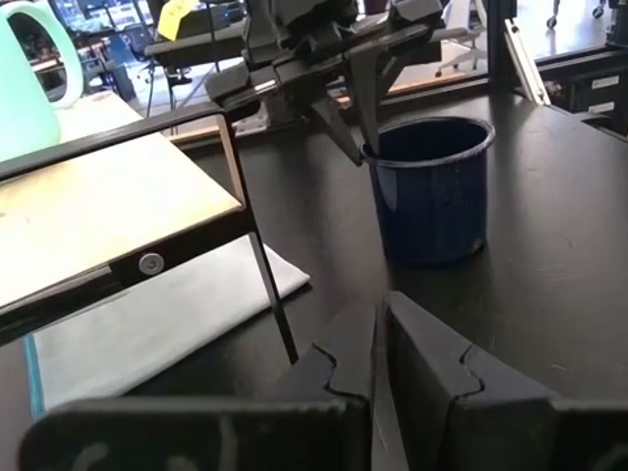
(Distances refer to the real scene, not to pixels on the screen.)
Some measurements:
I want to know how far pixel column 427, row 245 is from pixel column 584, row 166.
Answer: 0.218 metres
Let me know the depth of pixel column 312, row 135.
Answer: 0.646 metres
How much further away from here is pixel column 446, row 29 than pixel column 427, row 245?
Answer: 0.547 metres
